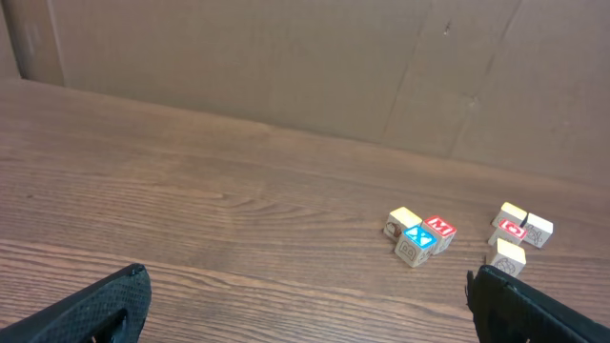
1. Compute the distance along the gripper's forward axis from the finger tips to the bird block at (x=507, y=253).
0.202m
2. Sideways, where's the bird block at (x=507, y=253) compared to the fingertips?
right: 0.229m
